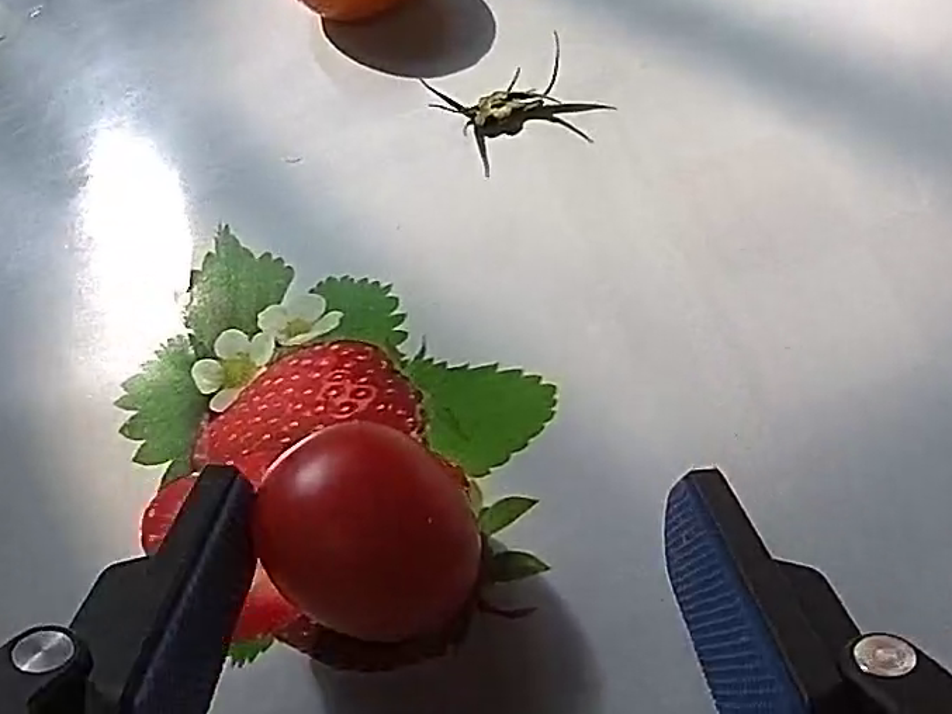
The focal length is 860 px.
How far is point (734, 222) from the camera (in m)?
0.153
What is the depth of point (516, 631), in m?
0.117
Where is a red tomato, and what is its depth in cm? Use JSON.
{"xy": [364, 527], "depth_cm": 10.5}
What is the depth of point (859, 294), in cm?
13.8
